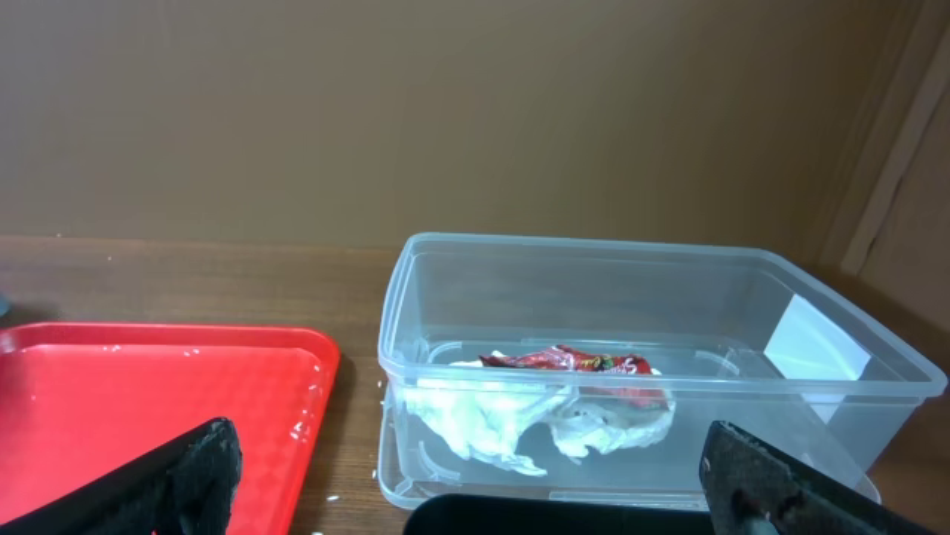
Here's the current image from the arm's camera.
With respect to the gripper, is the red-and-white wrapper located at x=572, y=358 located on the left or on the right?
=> Right
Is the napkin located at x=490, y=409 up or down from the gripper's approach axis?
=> Down
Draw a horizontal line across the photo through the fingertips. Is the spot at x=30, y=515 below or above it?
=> Below
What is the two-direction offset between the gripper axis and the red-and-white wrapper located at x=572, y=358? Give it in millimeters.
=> 74 millimeters right / 139 millimeters down
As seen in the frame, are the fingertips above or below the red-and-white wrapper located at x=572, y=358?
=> Below
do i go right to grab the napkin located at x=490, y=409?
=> Yes
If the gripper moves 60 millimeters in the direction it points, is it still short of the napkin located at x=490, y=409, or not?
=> Yes
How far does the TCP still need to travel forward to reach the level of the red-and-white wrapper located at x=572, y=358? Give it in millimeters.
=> 225 millimeters
